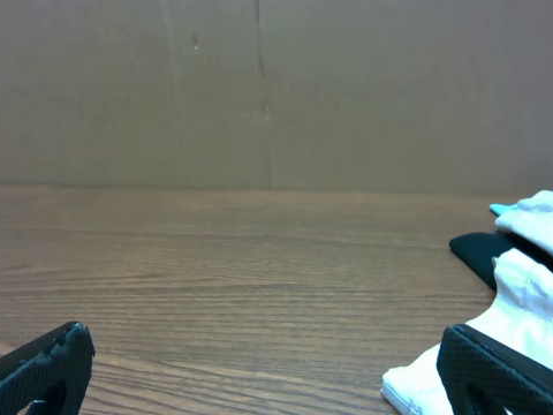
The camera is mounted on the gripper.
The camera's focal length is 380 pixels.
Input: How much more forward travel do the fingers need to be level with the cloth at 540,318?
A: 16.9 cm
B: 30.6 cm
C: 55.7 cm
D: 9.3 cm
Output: A
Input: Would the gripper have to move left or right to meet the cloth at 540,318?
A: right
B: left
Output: A
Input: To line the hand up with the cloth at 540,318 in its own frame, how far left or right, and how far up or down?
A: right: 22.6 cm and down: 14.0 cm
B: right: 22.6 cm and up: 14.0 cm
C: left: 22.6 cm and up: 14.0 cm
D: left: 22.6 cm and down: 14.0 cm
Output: A
